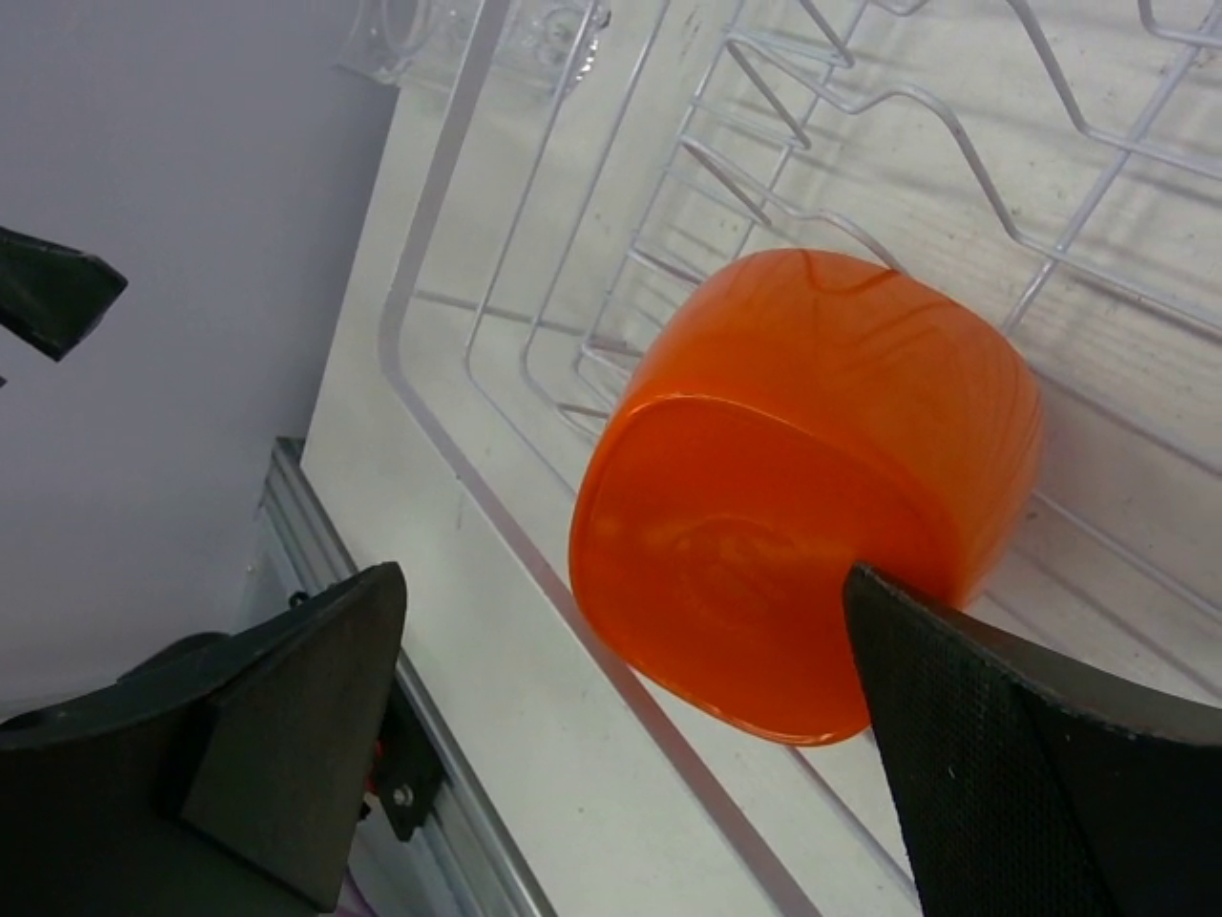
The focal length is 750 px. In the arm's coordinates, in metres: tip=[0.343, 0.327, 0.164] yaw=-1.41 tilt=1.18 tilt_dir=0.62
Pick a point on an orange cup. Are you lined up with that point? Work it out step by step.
Orange cup: pixel (821, 419)
Spot straight below the gripper: (688, 559)
Error right in the picture ≈ 0.036 m
Error up in the picture ≈ 0.026 m
Picture right, in the arm's axes = (cos(yaw), sin(yaw)) = (cos(-1.41), sin(-1.41)) = (0.160, -0.987)
Picture up, in the arm's axes = (-sin(yaw), cos(yaw)) = (0.987, 0.160)
Move = error right × picture right + error up × picture up = 0.036 × (0.160, -0.987) + 0.026 × (0.987, 0.160) = (0.031, -0.031) m
Goal = tip + move = (0.343, 0.327) + (0.031, -0.031) = (0.374, 0.296) m
Length of the move = √(0.031² + (-0.031)²) = 0.044 m
Lined up (within 0.02 m)? 0.044 ≥ 0.02, so no
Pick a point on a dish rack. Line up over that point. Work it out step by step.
Dish rack: pixel (1016, 153)
Spot straight below the gripper: (688, 559)
Error right in the picture ≈ 0.030 m
Error up in the picture ≈ 0.128 m
Picture right, in the arm's axes = (cos(yaw), sin(yaw)) = (cos(-1.41), sin(-1.41)) = (0.160, -0.987)
Picture up, in the arm's axes = (-sin(yaw), cos(yaw)) = (0.987, 0.160)
Move = error right × picture right + error up × picture up = 0.030 × (0.160, -0.987) + 0.128 × (0.987, 0.160) = (0.131, -0.009) m
Goal = tip + move = (0.343, 0.327) + (0.131, -0.009) = (0.474, 0.318) m
Length of the move = √(0.131² + (-0.009)²) = 0.131 m
Lined up to begin with (within 0.02 m)? 0.131 ≥ 0.02, so no
